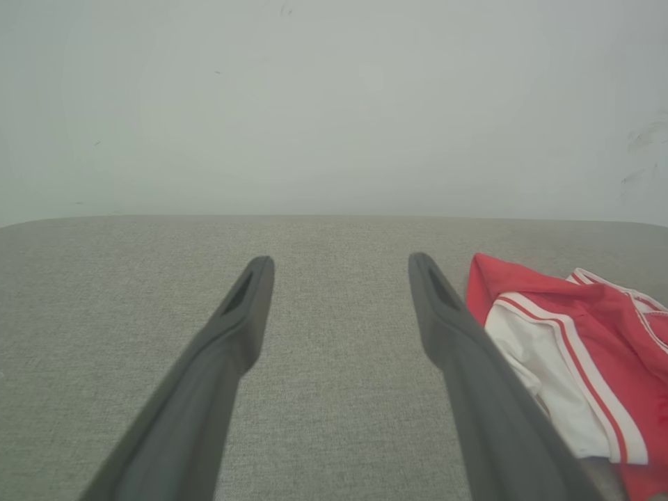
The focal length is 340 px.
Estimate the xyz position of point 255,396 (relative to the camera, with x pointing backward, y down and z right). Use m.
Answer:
(-0.243, 0.101, -0.055)

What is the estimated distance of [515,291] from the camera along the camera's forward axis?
0.893ft

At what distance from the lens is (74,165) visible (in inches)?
23.51

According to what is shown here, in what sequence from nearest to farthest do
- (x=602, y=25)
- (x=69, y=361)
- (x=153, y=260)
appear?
1. (x=69, y=361)
2. (x=153, y=260)
3. (x=602, y=25)

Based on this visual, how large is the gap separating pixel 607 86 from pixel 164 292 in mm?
806

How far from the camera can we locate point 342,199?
26.38 inches

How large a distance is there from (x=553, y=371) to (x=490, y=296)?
8.4 cm

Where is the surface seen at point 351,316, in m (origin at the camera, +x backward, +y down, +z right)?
(-0.308, 0.059, 0.015)

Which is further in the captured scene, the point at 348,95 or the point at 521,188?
the point at 521,188

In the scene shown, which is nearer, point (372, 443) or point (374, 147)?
point (372, 443)

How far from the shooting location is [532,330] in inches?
9.47

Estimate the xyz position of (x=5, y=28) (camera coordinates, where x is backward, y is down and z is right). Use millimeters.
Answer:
(-479, -321, -476)

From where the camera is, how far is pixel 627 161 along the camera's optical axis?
67.7 centimetres

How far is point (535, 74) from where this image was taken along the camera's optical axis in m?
0.568

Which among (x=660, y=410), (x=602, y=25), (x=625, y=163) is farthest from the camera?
(x=625, y=163)

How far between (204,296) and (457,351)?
0.957 feet

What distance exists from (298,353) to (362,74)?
470mm

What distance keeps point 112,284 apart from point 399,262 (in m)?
0.290

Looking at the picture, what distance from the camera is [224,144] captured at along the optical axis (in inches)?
23.46

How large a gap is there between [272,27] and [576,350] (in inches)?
22.07

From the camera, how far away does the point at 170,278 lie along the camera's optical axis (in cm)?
34.6

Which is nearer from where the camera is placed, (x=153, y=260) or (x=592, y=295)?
(x=592, y=295)

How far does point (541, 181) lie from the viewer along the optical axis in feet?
2.251
